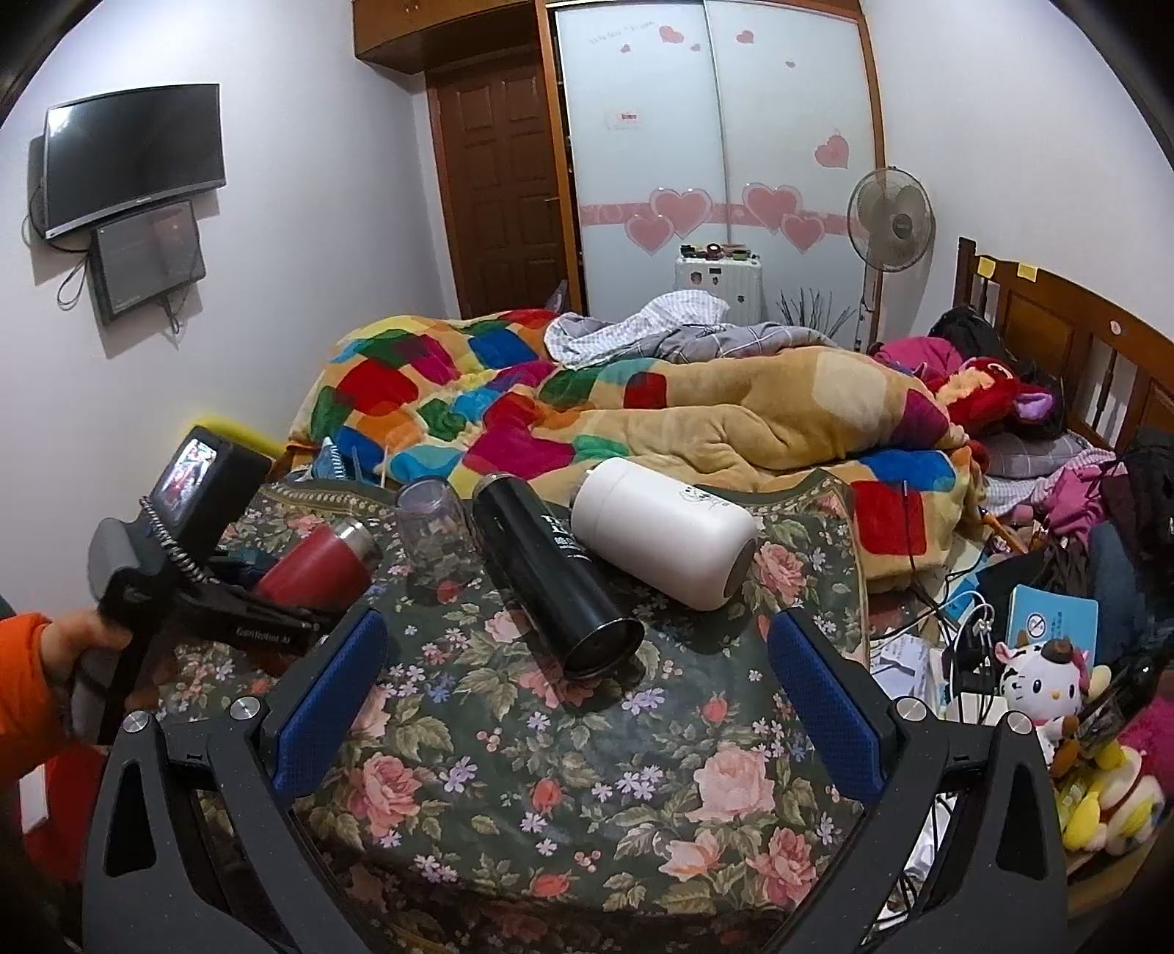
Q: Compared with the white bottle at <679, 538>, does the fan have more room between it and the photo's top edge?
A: no
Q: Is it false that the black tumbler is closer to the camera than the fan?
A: no
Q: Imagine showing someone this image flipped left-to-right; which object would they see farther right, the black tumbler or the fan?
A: the black tumbler
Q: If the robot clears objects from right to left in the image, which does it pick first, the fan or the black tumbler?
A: the fan
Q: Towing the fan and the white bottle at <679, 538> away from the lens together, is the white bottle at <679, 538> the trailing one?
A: yes
